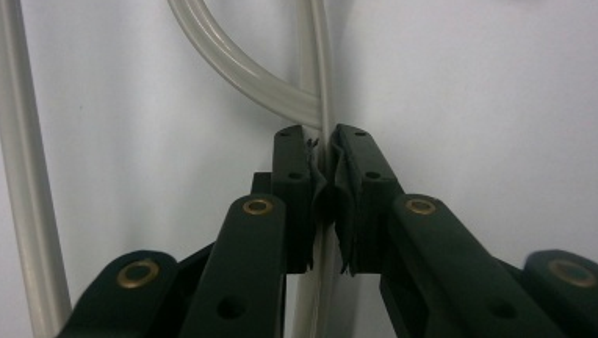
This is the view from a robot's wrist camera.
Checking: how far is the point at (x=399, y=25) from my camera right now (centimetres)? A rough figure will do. 11
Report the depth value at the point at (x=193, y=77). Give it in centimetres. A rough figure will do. 12
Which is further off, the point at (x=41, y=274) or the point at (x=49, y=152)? point at (x=49, y=152)
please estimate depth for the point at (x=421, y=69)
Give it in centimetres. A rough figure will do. 11
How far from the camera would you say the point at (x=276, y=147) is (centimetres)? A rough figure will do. 9
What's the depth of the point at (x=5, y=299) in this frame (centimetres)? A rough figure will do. 12
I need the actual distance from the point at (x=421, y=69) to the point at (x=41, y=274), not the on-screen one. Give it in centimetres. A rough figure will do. 12
